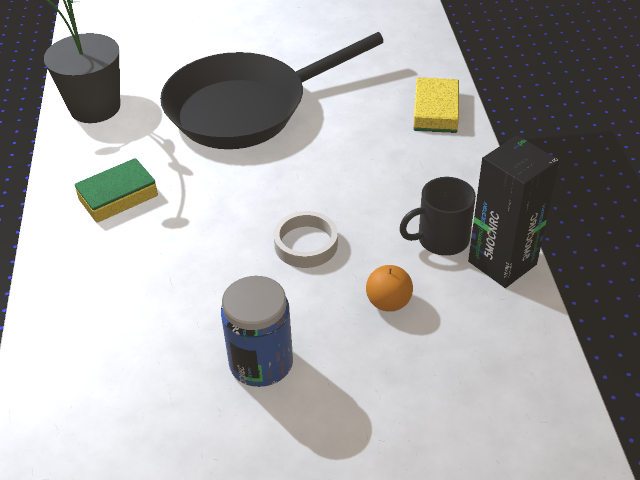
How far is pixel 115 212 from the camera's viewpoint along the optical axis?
136.5 centimetres

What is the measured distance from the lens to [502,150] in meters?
1.154

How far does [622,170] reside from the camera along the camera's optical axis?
2365 mm

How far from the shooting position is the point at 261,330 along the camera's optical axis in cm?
106.1

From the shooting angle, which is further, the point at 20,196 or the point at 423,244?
the point at 20,196

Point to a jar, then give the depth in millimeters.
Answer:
[257, 330], 1061 millimeters

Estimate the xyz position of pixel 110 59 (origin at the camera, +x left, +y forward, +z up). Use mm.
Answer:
(343, 1470, 296)

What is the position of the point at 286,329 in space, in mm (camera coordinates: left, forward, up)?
(41, 1090, -109)

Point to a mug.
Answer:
(440, 224)

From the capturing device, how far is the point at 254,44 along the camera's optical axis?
1.692 metres

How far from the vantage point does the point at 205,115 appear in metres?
1.534

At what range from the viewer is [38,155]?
1.476 metres

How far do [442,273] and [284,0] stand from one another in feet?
2.585

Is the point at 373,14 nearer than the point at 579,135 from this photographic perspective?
Yes

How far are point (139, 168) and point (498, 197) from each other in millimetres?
566

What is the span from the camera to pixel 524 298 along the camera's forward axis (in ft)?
4.046

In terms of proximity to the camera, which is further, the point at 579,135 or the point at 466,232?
the point at 579,135

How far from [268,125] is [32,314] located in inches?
20.02

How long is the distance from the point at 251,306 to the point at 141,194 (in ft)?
1.288
